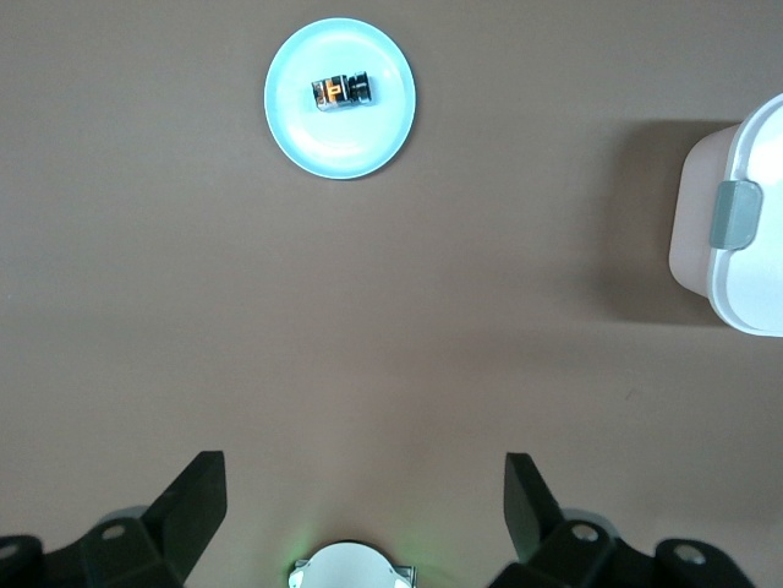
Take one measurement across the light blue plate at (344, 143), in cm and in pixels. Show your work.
True size ≈ 18.4 cm
Edge pixels: (264, 98), (415, 98)
Size in the image = 415 − 264 = 151 px
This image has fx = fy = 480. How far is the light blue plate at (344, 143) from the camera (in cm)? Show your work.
Depth = focal length × true size ÷ size in the image = 480 × 18.4 ÷ 151 = 58.5 cm
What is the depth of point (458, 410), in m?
0.671
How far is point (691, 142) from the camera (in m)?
0.584
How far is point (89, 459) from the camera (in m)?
0.711
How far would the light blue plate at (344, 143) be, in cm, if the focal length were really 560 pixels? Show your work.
Depth = focal length × true size ÷ size in the image = 560 × 18.4 ÷ 151 = 68.2 cm
